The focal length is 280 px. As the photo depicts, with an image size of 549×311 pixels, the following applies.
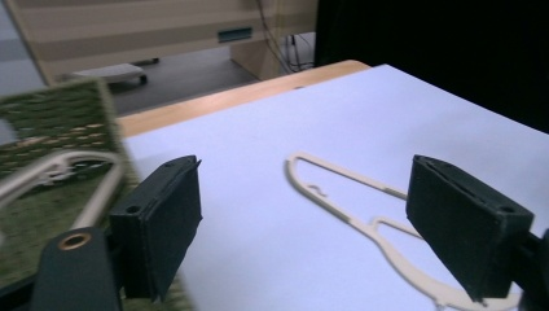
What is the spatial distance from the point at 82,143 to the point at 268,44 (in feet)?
5.042

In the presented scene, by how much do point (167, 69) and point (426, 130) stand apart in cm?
189.9

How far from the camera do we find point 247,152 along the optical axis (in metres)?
0.406

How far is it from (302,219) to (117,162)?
9.13 inches

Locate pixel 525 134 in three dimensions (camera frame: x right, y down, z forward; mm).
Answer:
(437, -38, 486)

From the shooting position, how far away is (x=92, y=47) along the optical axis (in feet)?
3.939

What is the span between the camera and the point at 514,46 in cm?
82.3

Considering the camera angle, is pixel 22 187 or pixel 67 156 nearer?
pixel 22 187

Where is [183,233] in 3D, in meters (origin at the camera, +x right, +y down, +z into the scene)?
(-0.026, 0.022, 0.080)

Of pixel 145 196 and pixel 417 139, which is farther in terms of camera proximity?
pixel 417 139

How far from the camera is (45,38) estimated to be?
109.7 cm

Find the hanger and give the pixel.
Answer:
(361, 220)

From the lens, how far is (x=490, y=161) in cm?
42.2

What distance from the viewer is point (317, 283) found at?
0.265 metres

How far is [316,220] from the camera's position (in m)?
0.320

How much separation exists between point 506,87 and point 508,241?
1.069 m

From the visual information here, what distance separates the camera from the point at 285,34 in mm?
1689
